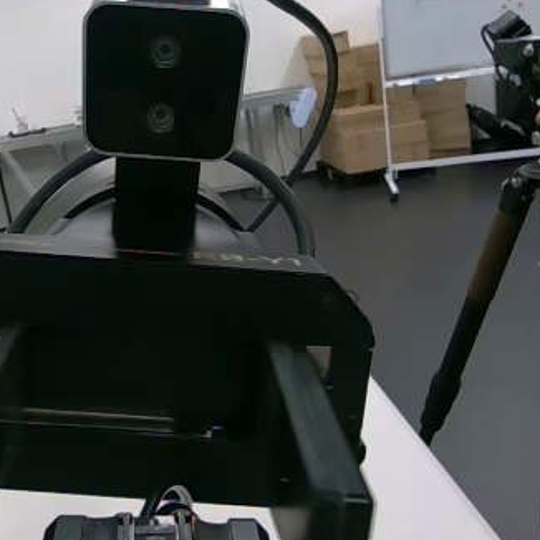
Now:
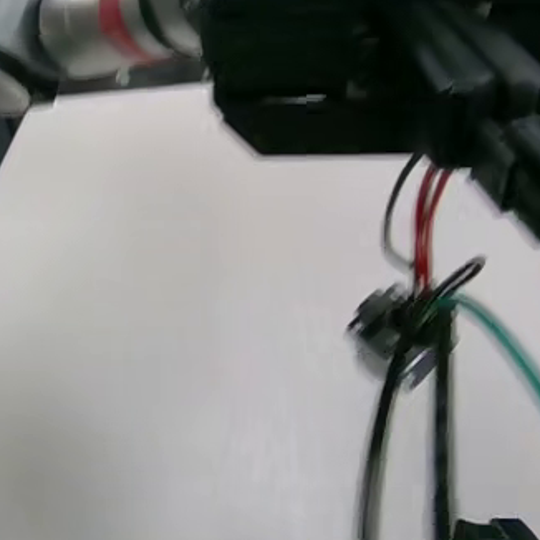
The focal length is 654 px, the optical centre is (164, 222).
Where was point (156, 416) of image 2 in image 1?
out of view
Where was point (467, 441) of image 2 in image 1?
out of view
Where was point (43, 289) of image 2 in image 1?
out of view
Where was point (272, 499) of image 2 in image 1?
out of view
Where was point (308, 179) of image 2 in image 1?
hidden
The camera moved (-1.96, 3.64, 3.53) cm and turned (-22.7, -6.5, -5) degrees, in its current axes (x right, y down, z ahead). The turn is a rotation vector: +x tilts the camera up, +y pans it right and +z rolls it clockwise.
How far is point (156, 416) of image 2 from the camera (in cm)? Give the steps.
Match in image 1: out of view, so can't triangulate
Depth ≈ 61.1 cm
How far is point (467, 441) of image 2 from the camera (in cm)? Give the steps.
Match in image 1: out of view, so can't triangulate
Depth ≈ 54.9 cm
